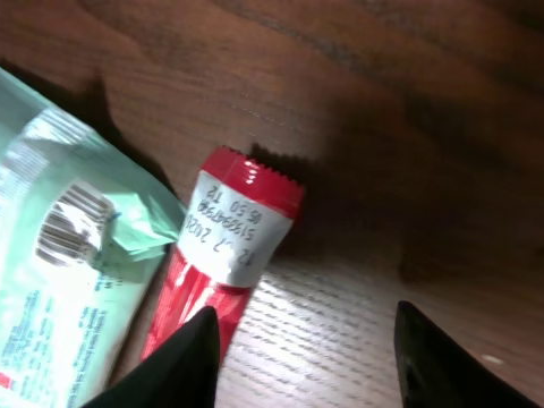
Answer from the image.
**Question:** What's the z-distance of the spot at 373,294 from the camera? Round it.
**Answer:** ~11 cm

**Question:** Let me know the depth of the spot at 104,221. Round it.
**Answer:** ~11 cm

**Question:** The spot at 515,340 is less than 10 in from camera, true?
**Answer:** yes

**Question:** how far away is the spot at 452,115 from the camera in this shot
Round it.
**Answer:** ~9 cm

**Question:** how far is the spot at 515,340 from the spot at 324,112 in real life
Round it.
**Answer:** ~9 cm

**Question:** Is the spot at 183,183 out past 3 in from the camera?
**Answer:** yes

